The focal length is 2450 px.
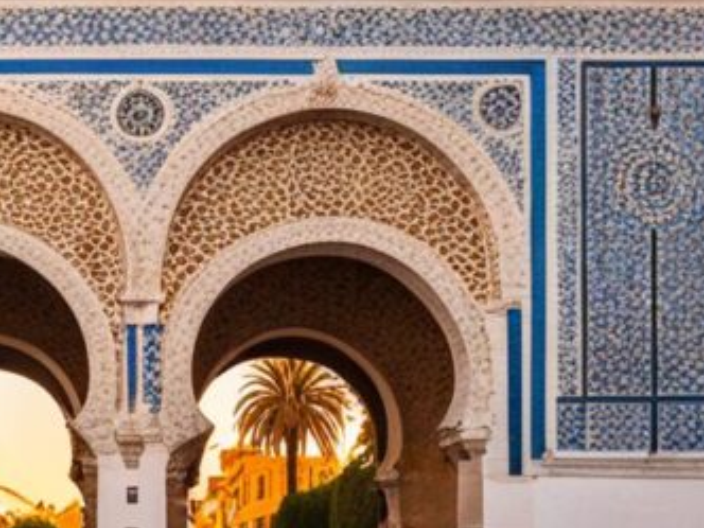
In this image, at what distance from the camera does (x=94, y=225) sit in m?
25.9

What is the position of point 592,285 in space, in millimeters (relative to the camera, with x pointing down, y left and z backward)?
(218, -2520, -26089)

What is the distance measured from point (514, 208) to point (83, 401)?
225 inches

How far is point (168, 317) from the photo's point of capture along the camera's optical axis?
2583 cm

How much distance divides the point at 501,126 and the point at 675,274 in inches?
94.2

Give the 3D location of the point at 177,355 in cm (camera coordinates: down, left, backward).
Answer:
(96, 184, -2579)

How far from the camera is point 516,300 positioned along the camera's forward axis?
26019 millimetres

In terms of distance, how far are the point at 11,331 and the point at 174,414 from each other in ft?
14.5

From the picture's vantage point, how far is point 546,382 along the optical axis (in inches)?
1025

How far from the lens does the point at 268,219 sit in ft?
85.7

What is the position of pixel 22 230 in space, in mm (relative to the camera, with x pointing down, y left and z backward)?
(-355, 3486, -25818)

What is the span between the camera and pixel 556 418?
85.3ft

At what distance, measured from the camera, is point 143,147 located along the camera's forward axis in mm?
25739

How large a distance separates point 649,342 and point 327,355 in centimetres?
563

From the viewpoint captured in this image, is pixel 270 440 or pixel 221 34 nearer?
pixel 221 34

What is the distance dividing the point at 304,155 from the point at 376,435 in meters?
5.66

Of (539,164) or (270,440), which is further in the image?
(270,440)

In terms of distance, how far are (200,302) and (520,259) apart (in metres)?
3.40

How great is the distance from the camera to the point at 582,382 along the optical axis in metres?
26.0

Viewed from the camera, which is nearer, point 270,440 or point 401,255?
point 401,255

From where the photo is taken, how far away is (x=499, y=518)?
25.9m
